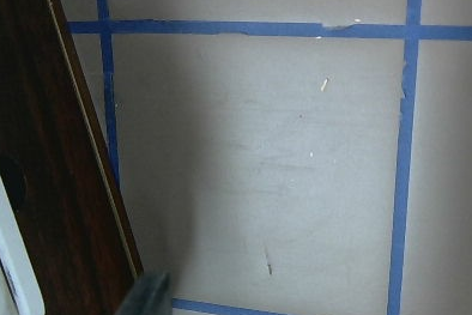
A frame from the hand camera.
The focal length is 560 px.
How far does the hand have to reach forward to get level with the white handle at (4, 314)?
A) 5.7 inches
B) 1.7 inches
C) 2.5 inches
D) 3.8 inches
A)
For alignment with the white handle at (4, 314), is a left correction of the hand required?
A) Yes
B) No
A)
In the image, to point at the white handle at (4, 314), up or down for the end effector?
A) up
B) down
B)
